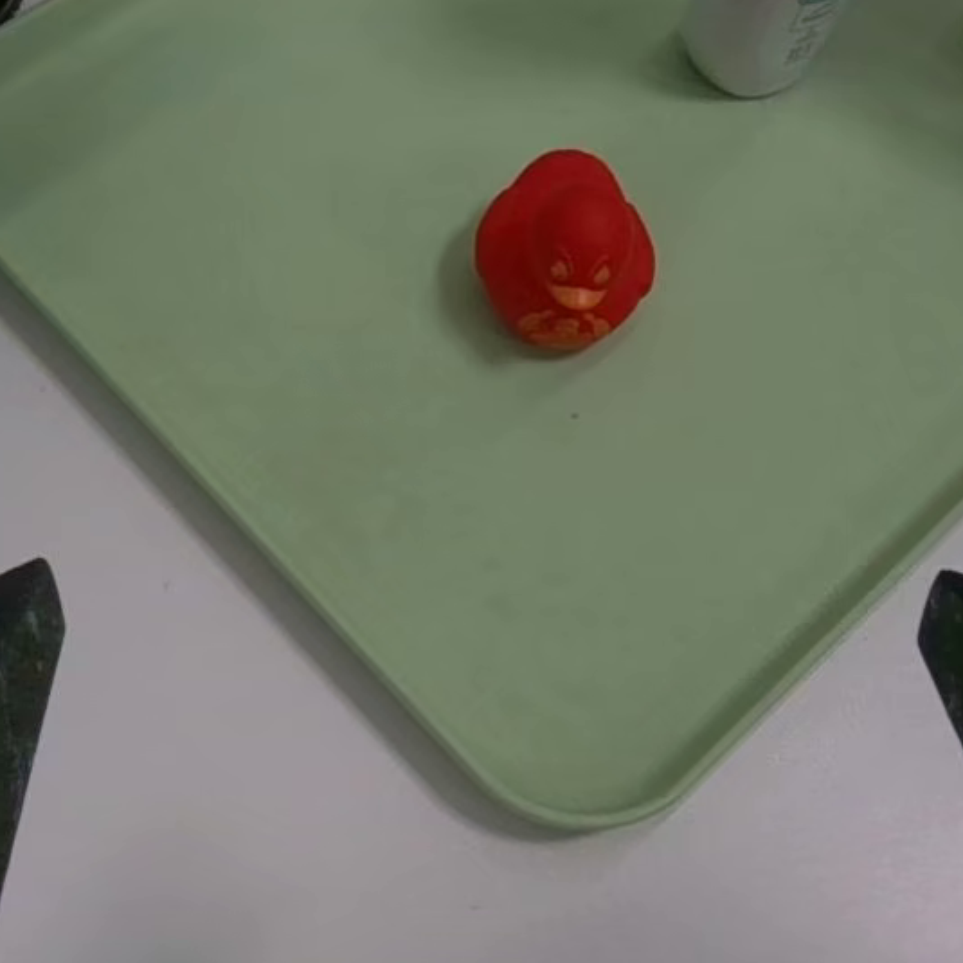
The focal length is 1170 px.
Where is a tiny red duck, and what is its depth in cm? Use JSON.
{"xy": [562, 229], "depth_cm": 27.6}
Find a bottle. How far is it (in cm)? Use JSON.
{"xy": [755, 63], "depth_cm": 32.9}
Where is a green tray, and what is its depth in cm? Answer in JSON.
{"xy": [594, 535], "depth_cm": 29.4}
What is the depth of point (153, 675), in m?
0.28
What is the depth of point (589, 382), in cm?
30.8
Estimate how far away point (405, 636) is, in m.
0.28
